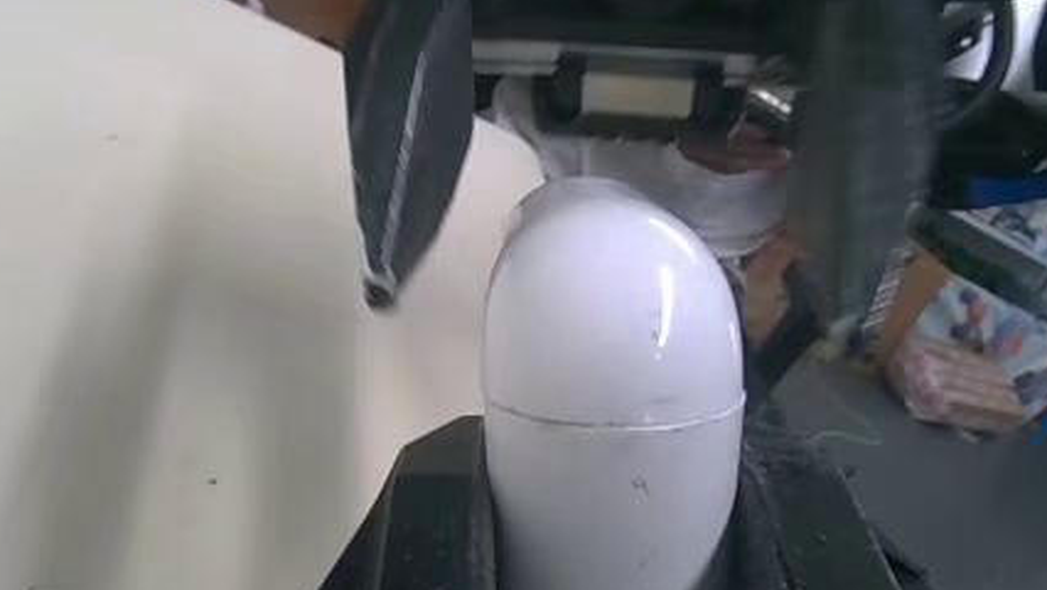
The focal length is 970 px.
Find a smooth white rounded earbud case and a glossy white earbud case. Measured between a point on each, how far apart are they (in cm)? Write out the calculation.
Smooth white rounded earbud case: pixel (610, 369), depth ≈ 7.1 cm
Glossy white earbud case: pixel (610, 490), depth ≈ 7.1 cm
Gap in the image plane ≈ 0.9 cm
Depth gap = 7.1 − 7.1 = 0.0 cm
Total distance = √(gap in the image plane² + depth gap²) = √(0.9² + 0.0²) = 0.9 cm
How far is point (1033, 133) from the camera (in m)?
0.303
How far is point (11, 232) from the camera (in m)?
0.280
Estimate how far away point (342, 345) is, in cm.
30.8
